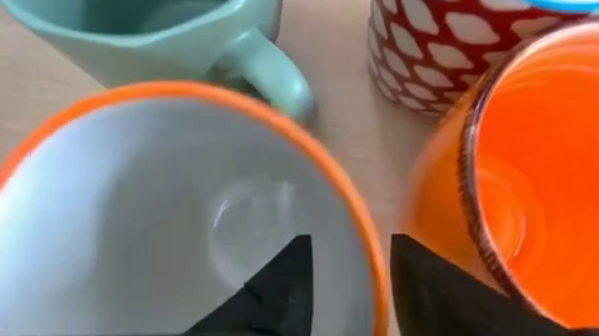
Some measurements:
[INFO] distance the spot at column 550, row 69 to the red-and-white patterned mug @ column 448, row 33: 3.2 centimeters
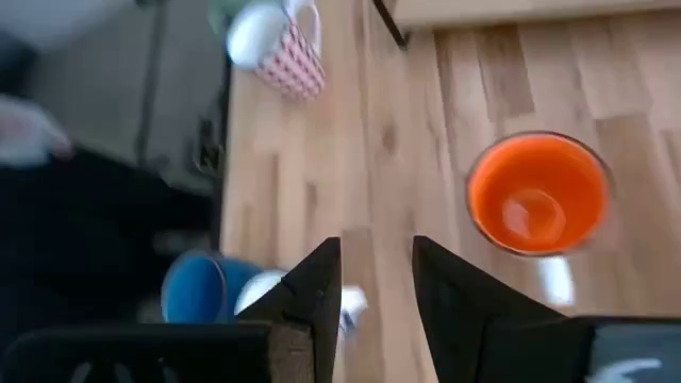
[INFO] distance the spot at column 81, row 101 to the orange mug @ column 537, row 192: 317.4 centimeters
